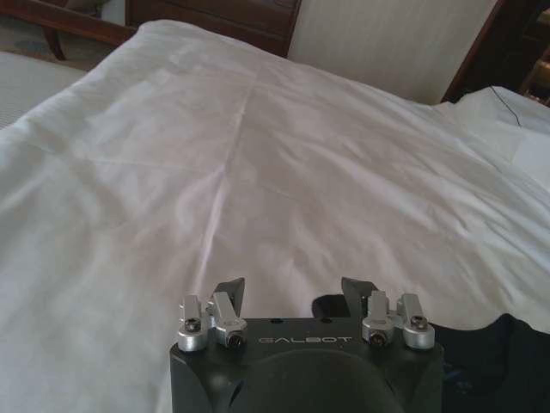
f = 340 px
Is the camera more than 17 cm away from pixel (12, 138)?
Yes
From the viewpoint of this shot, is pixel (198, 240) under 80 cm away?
Yes
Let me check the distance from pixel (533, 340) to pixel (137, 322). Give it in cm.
37.4 cm
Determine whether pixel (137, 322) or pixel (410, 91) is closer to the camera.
Pixel (137, 322)
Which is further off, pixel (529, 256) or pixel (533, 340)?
Pixel (529, 256)
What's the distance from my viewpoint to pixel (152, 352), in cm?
23.3 cm
